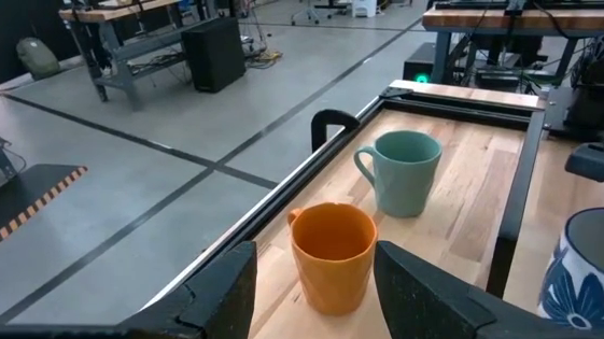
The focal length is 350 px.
Cutting a taut straight cable from the camera to each object, which object, the teal mug at column 405, row 152 or the flower mug at column 584, row 302, gets the longer cable?
the teal mug
To place a cup beside the flower mug at column 584, row 302 on the side away from the teal mug at column 405, row 152, should it go left or right of the flower mug at column 584, row 302 in the image?
right
To avoid crossing, the arm entering from the image's left edge should take which object, the flower mug at column 584, row 302 or the orange mug at column 333, row 227?
the orange mug
With view-space z negative in front of the camera, would the teal mug at column 405, row 152 or the flower mug at column 584, row 302 have a z of smaller magnitude? Answer the flower mug at column 584, row 302 or the teal mug at column 405, row 152.
the flower mug
